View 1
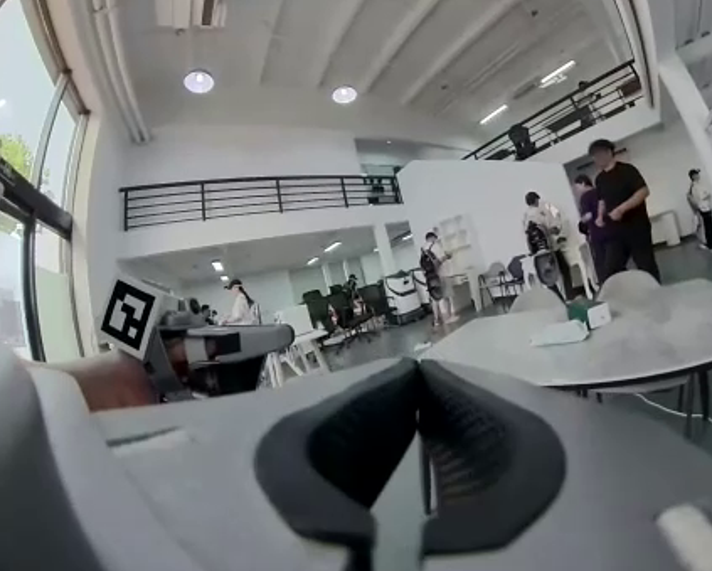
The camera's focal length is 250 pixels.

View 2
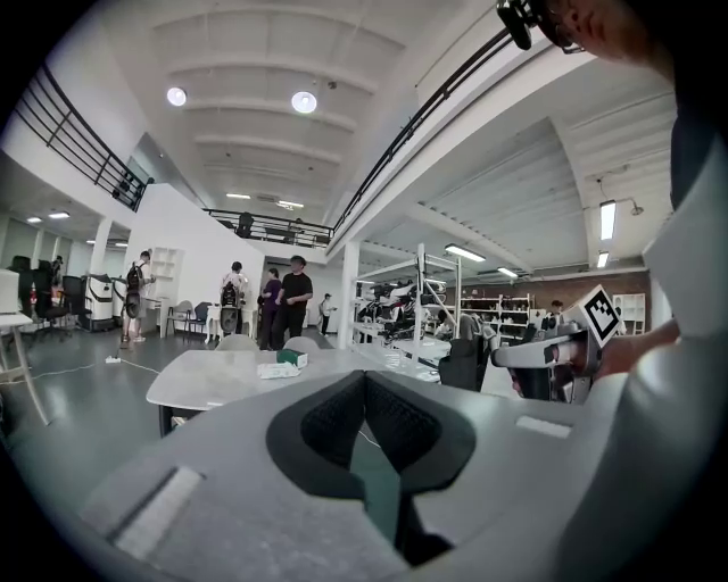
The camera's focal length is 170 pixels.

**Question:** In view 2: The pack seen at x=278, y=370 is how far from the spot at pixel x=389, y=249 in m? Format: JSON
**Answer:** {"answer_m": 4.36}

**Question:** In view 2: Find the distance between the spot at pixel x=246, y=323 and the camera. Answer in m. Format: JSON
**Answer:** {"answer_m": 3.41}

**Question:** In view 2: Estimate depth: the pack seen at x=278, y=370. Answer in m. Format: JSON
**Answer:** {"answer_m": 0.77}

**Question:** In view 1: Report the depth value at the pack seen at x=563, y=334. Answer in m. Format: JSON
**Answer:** {"answer_m": 0.70}

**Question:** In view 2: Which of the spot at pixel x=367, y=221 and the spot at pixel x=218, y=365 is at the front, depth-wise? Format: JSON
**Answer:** {"answer": "spot at pixel x=218, y=365"}

